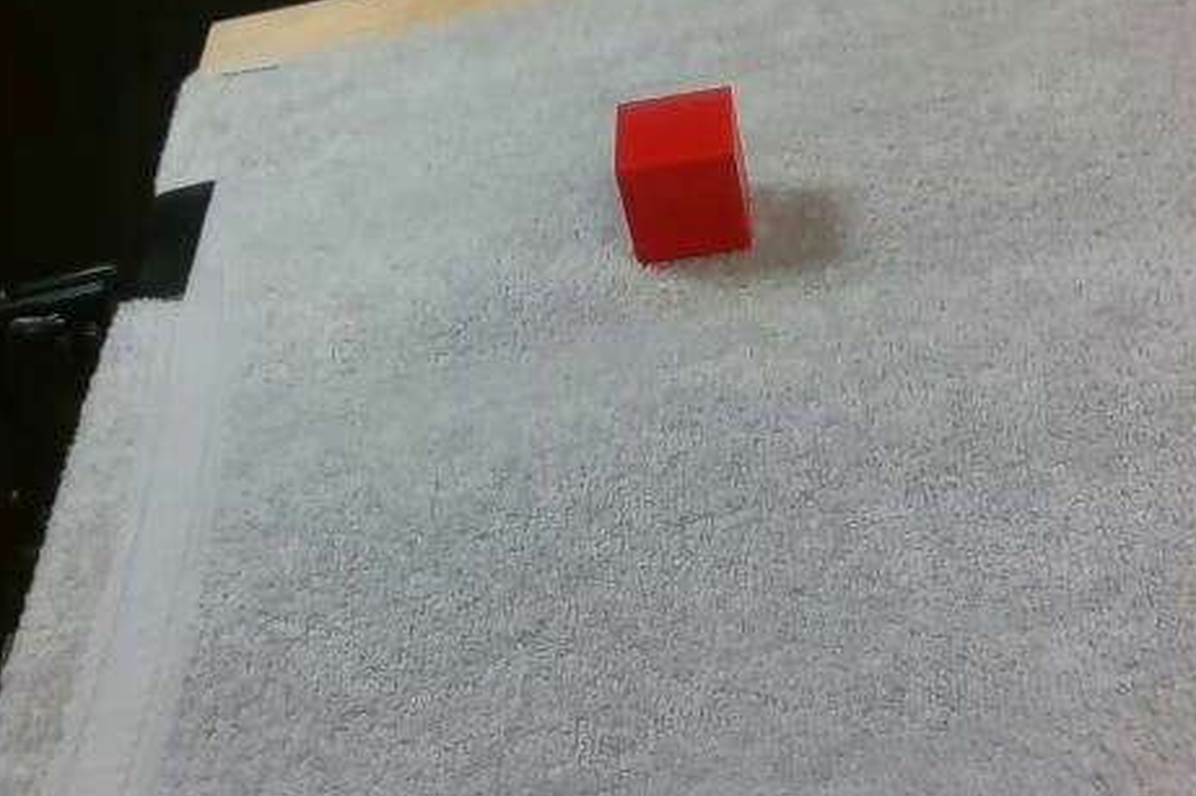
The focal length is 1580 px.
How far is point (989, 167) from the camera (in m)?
0.523
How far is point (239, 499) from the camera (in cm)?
48.2
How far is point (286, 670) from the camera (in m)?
0.428
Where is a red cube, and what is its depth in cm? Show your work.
Pixel: (678, 164)
Endpoints: (668, 98), (693, 254)
Apparent size = sqrt((693 - 668)^2 + (254 - 98)^2) = 158 px
Actual size: about 5.2 cm
Depth = focal length * actual size / apparent size = 1580 * 5.2 / 158 = 52.0 cm
